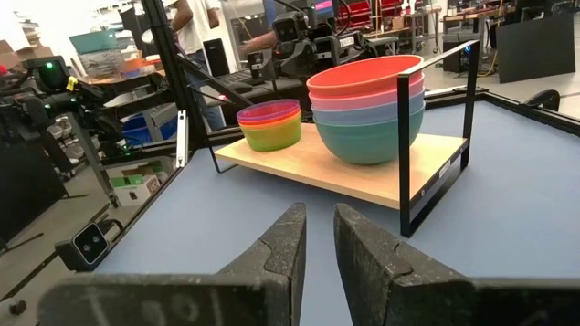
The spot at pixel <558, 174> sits 37 cm from the camera.
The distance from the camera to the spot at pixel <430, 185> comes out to 34 cm.
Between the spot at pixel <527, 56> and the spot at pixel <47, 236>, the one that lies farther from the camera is the spot at pixel <527, 56>.
